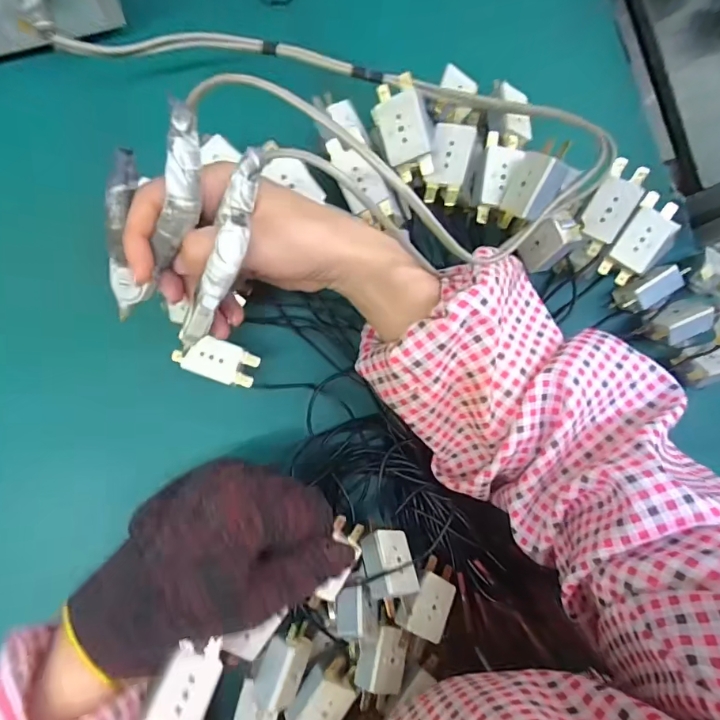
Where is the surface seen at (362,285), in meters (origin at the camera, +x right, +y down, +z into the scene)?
(0.001, -0.043, 0.272)

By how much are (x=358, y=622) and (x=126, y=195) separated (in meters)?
0.269

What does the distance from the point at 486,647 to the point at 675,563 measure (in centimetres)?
16.9

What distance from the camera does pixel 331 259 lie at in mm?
253

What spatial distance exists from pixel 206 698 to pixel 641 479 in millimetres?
248

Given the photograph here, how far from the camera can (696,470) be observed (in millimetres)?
269

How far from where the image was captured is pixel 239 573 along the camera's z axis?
22.3cm

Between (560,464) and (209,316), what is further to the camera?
(560,464)

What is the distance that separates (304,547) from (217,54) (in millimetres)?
373

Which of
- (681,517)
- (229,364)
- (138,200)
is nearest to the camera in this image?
(681,517)

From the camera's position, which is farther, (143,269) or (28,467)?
(28,467)

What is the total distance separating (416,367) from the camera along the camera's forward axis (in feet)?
0.831

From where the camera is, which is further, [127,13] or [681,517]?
[127,13]

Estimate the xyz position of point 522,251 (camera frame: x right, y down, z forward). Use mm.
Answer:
(117, -77, 338)

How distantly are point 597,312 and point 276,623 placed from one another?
1.083 ft

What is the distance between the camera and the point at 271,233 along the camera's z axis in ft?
0.754

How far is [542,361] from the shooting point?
0.282 m

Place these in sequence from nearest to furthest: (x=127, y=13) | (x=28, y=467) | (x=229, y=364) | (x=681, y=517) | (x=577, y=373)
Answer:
(x=681, y=517) < (x=577, y=373) < (x=229, y=364) < (x=127, y=13) < (x=28, y=467)

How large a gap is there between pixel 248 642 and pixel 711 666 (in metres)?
0.228

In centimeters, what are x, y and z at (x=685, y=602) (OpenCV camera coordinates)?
(13.3, 10.0, 18.3)

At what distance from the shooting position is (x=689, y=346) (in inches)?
13.70

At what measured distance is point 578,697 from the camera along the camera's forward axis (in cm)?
19.0

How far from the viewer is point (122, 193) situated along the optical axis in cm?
23.1
